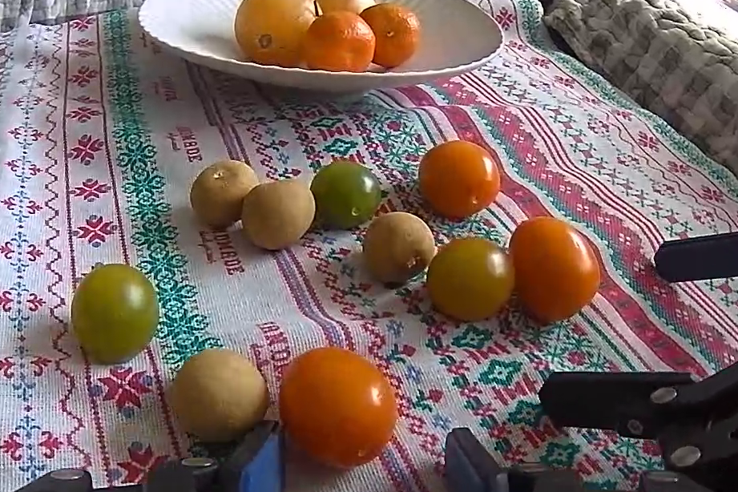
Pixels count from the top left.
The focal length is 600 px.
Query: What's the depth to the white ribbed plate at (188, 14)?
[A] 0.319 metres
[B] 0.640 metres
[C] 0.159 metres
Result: [A] 0.319 metres
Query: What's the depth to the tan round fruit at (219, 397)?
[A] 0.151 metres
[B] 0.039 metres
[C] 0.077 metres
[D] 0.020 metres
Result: [A] 0.151 metres
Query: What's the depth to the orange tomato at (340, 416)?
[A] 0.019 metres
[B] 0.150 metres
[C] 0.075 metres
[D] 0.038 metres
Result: [B] 0.150 metres
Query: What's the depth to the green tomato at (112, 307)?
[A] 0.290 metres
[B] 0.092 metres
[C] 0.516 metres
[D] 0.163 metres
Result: [D] 0.163 metres
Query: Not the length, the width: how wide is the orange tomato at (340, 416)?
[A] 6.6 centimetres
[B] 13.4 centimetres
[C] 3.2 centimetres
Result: [C] 3.2 centimetres
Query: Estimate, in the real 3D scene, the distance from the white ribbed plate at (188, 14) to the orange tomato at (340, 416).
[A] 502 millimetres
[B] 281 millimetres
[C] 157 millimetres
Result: [B] 281 millimetres
